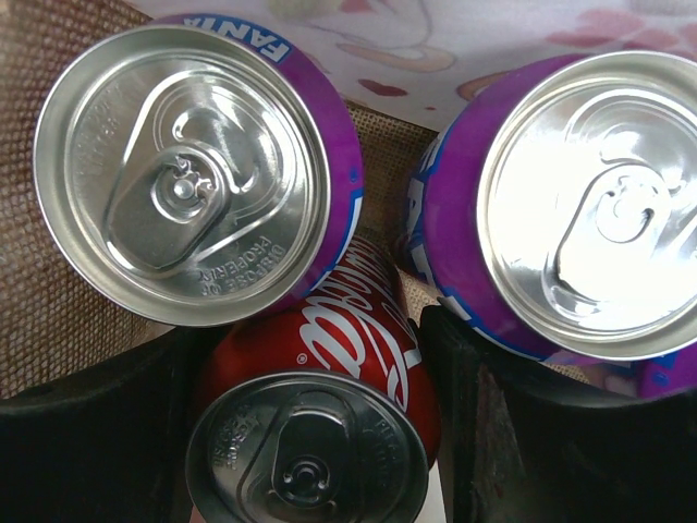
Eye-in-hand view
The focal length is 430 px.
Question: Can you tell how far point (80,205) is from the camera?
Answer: 0.078 metres

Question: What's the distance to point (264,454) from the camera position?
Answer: 0.083 metres

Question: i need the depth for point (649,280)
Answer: 0.080 metres

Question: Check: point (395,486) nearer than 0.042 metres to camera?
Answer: nope

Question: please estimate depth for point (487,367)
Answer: 0.077 metres

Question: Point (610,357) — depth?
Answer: 0.081 metres

